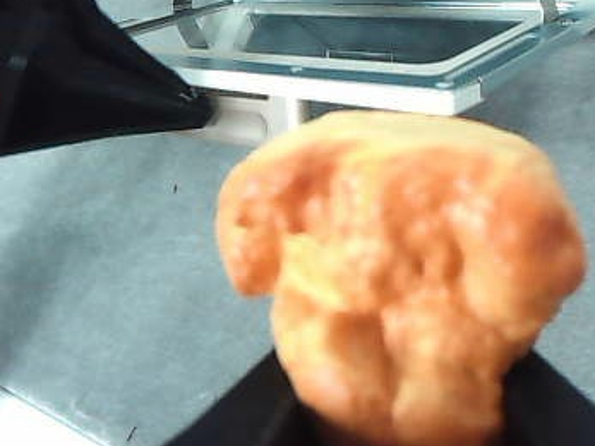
<question>Find the depth of the bread.
Options: 0.125 metres | 0.180 metres | 0.087 metres</question>
<answer>0.087 metres</answer>
<question>Would you mind estimating how wide the bread is?
Options: 0.073 metres | 0.137 metres | 0.039 metres</question>
<answer>0.039 metres</answer>
